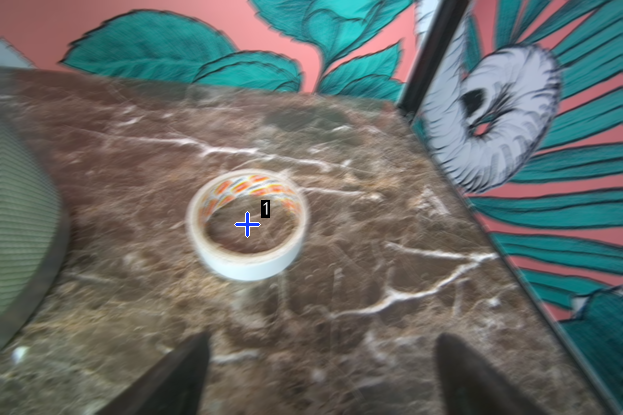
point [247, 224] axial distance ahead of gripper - 119 mm
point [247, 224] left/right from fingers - Left by 63 mm
